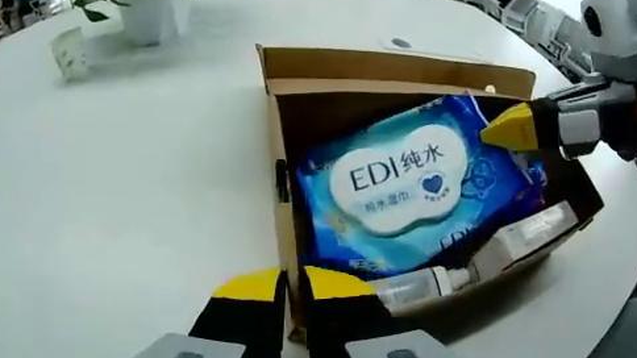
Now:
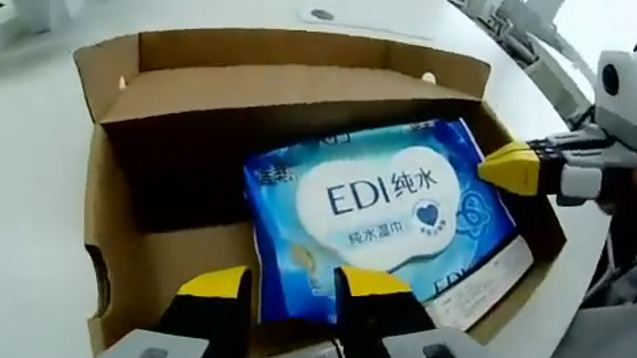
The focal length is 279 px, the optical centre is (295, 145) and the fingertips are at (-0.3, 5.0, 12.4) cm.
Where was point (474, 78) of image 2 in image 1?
[524, 85]
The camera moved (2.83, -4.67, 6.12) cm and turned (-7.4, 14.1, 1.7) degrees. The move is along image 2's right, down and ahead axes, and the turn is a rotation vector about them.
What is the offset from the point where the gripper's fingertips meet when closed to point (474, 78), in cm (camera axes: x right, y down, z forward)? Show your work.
Match in image 1: (524, 85)
Lens distortion: too large to triangulate
Depth: about 22.3 cm
Right of the camera: about 17.3 cm
Down from the camera: about -6.5 cm
From the fingertips = (right, down, depth) - fingertips = (17.3, -6.5, 22.3) - (-0.3, 5.0, 12.4) = (17.6, -11.5, 9.9) cm
Between the fingers? no
